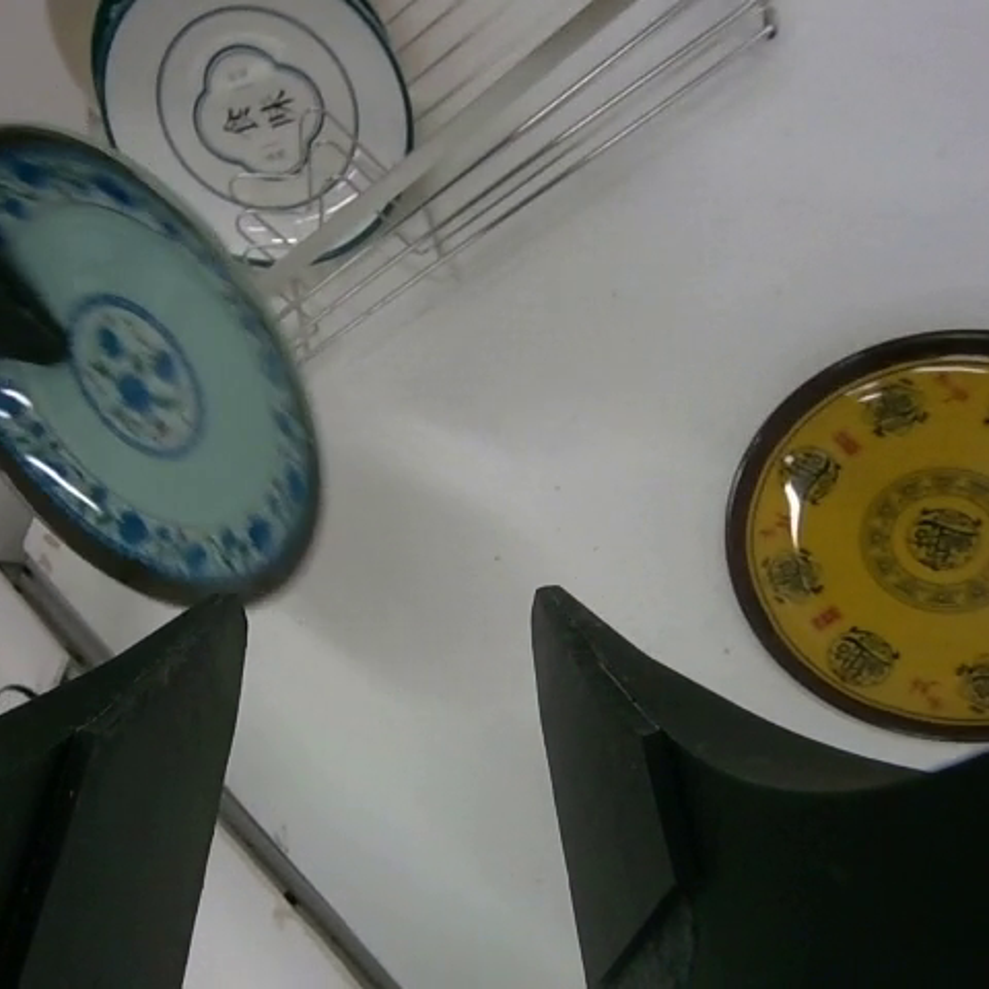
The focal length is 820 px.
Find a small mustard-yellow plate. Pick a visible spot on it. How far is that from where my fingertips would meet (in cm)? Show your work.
Where the fingertips would meet: pixel (387, 606), depth ~ 14.9 cm
Small mustard-yellow plate: pixel (899, 505), depth ~ 31.1 cm
Ahead = object depth - fingertip depth = 31.1 - 14.9 = 16.2 cm
Right of the fingertips ~ 19.1 cm
Down from the fingertips ~ -1.7 cm
Distance = sqrt(ahead**2 + right**2 + down**2) = sqrt(16.2**2 + 19.1**2 + (-1.7)**2) = 25.1 cm
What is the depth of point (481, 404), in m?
0.452
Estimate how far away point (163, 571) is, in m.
0.282
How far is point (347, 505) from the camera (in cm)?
50.0
